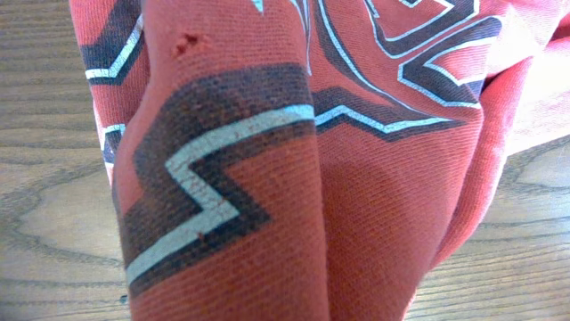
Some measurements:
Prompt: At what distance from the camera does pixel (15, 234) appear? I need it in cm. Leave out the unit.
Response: 17.0

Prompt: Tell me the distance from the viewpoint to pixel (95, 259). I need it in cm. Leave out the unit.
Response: 17.7

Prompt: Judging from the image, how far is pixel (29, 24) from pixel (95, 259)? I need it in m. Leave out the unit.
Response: 0.133

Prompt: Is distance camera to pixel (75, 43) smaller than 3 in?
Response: nope

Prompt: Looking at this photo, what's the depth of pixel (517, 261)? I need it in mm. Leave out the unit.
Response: 200

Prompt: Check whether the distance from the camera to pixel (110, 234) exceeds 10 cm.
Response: yep

